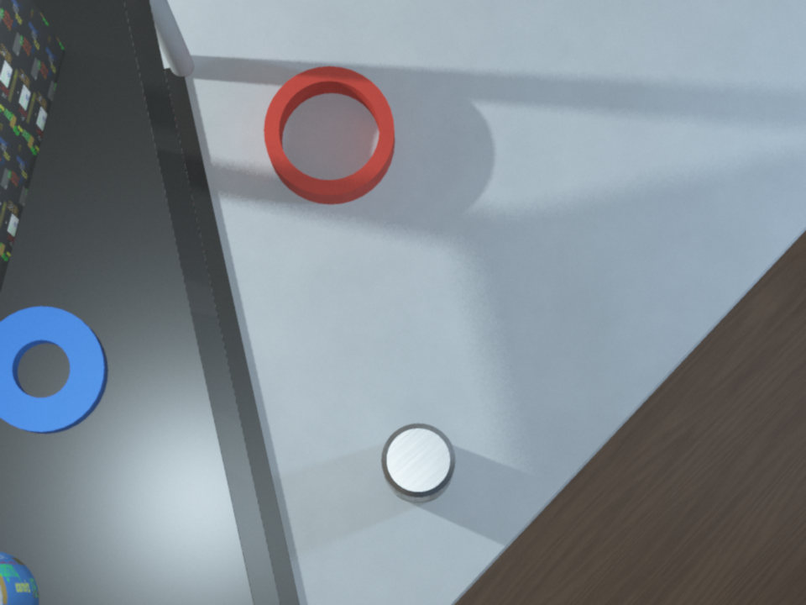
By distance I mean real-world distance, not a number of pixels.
How much is the distance from pixel (654, 289) to pixel (536, 396)?
=> About 0.4 feet, straight-line.
the depth at the can at (418, 463)?
=> 5.9 feet or so.
Say the depth of pixel (85, 128).
=> Maybe 4.7 feet.
